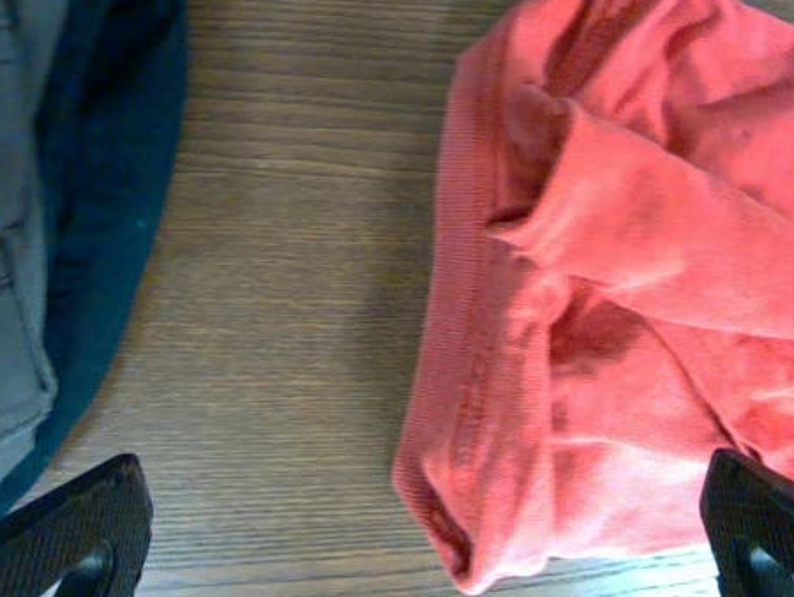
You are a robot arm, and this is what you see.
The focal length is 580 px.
gap between jaw tips and the black garment seen at (108, 119)? Answer: I'd put it at 0.160 metres.
